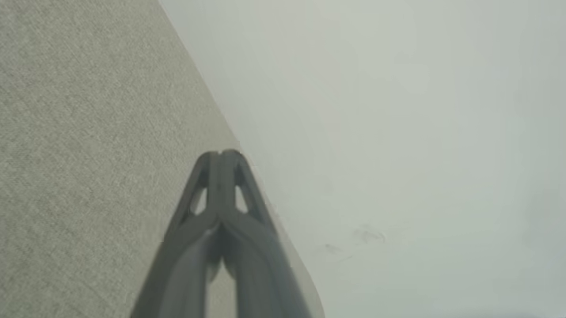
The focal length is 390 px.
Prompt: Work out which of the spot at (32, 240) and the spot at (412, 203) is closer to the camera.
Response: spot at (32, 240)

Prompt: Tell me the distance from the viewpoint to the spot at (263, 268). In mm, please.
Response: 70

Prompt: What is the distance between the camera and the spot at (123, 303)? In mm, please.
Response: 213

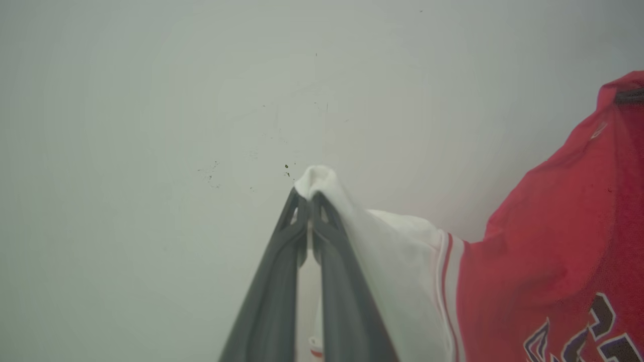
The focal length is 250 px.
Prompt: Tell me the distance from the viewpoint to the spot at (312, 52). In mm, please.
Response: 345

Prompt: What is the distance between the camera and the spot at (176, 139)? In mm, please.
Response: 327

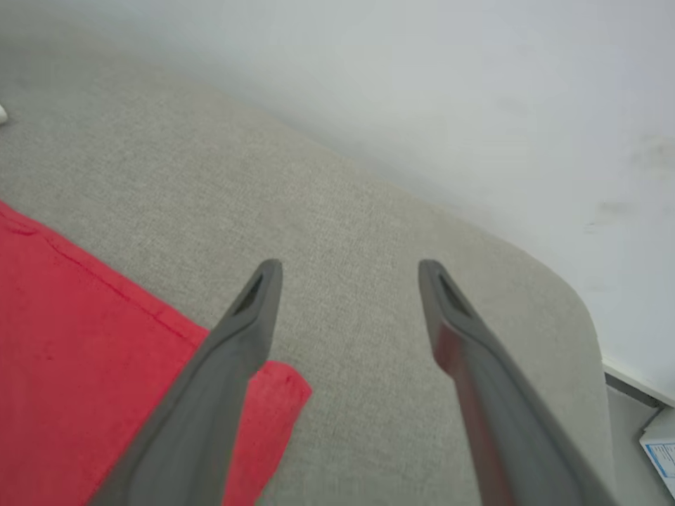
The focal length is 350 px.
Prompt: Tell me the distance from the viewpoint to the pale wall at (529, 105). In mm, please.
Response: 394

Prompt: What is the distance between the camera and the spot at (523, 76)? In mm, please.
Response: 375

